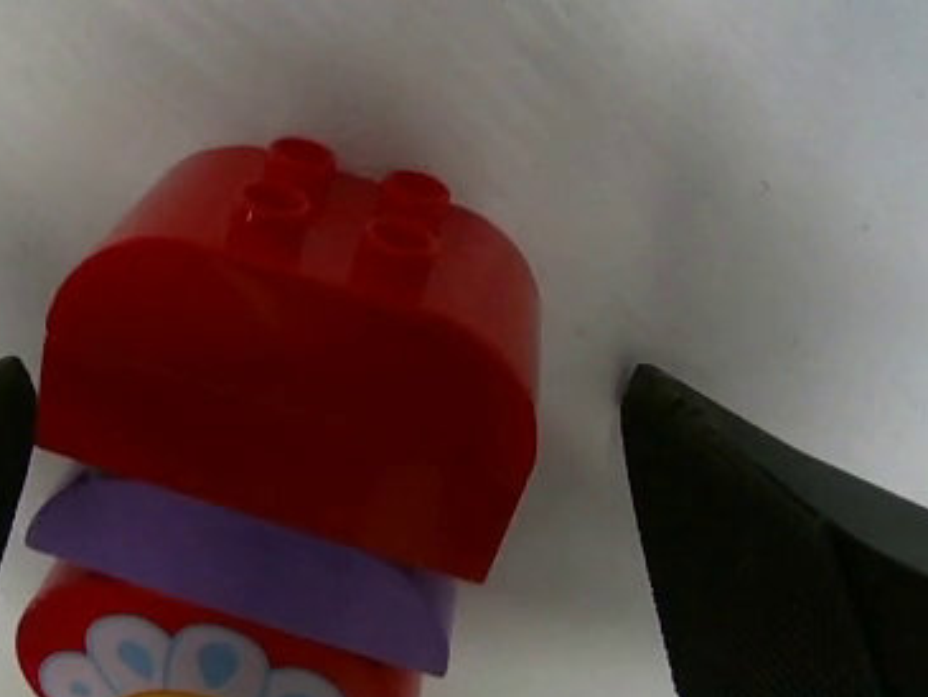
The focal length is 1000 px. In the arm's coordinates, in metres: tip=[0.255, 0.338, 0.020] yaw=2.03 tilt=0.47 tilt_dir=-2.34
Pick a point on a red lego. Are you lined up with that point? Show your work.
Red lego: at (296, 344)
Spot straight below the gripper: (324, 388)
Offset right in the picture ~ 0.002 m
Offset up in the picture ~ 0.021 m
Picture right, in the arm's axes = (cos(yaw), sin(yaw)) = (cos(2.03), sin(2.03)) = (-0.443, 0.896)
Picture up, in the arm's axes = (-sin(yaw), cos(yaw)) = (-0.896, -0.443)
Move = offset right * picture right + offset up * picture up = 0.002 * (-0.443, 0.896) + 0.021 * (-0.896, -0.443) = (-0.020, -0.008) m
New position = tip + move = (0.255, 0.338) + (-0.020, -0.008) = (0.235, 0.330) m
Length of the move = sqrt((-0.020)**2 + (-0.008)**2) = 0.022 m
Lined up (within 0.02 m)? 0.022 >= 0.02, so no
